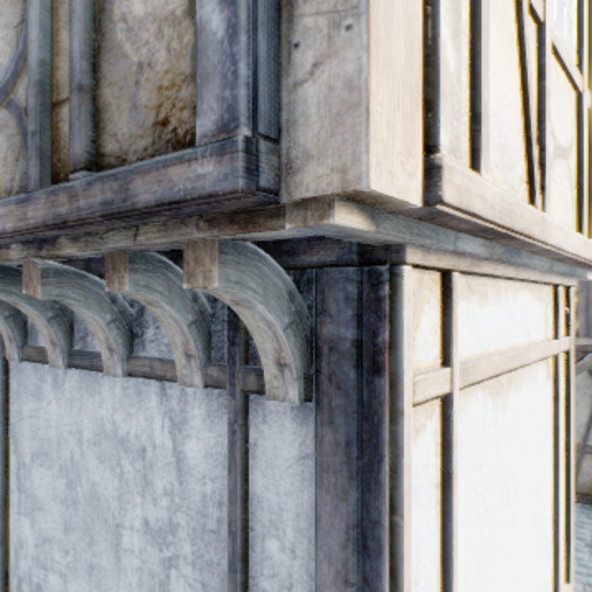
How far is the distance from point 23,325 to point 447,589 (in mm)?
2591

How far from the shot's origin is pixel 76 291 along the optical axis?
222 centimetres

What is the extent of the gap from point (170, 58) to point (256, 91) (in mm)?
343

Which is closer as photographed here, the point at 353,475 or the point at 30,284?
the point at 353,475

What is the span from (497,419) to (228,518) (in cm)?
140

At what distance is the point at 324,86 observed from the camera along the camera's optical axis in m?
1.24

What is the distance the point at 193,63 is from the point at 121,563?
2.28 metres

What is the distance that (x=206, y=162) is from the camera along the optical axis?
50.0 inches

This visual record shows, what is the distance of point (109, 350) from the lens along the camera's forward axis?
95.5 inches

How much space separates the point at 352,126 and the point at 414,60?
335mm

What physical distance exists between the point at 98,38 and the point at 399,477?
1.67 metres

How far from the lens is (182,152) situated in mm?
1322

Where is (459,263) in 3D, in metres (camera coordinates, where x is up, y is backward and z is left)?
(0.12, -2.05, -0.62)

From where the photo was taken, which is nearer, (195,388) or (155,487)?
(195,388)

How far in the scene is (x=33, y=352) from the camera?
294 cm

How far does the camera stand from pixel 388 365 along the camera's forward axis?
169 centimetres

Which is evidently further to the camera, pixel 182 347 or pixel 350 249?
pixel 182 347

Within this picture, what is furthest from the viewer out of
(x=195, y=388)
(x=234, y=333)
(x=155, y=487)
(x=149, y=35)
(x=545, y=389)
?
(x=545, y=389)

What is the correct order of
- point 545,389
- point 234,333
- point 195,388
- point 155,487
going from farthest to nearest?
point 545,389 > point 155,487 > point 195,388 > point 234,333

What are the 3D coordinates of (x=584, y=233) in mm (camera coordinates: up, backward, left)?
(367, -3235, -1699)

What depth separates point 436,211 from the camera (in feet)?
4.88

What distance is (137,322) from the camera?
2436 millimetres

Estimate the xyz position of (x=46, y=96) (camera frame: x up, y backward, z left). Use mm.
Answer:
(688, -1786, 864)
